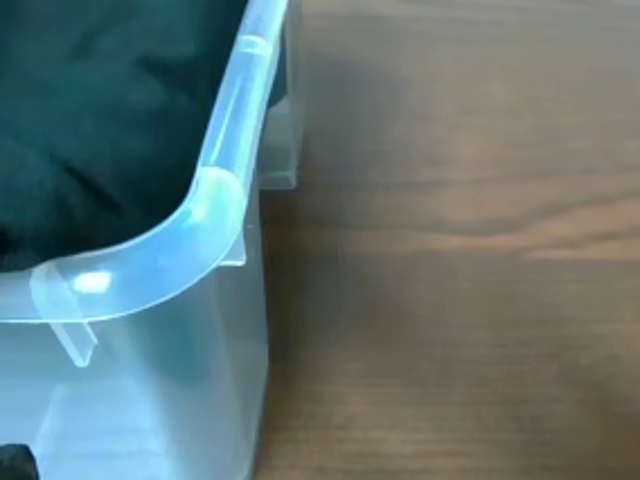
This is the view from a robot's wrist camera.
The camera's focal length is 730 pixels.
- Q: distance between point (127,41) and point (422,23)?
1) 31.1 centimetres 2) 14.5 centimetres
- 1) 31.1 centimetres
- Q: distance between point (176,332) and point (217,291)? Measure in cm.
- 1.6 centimetres
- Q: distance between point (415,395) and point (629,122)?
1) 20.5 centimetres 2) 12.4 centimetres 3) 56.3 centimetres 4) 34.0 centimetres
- 1) 20.5 centimetres
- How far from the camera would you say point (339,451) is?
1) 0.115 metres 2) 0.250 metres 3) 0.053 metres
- 2) 0.250 metres
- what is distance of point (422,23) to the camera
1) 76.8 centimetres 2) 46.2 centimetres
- 2) 46.2 centimetres
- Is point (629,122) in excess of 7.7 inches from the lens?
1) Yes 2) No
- 1) Yes
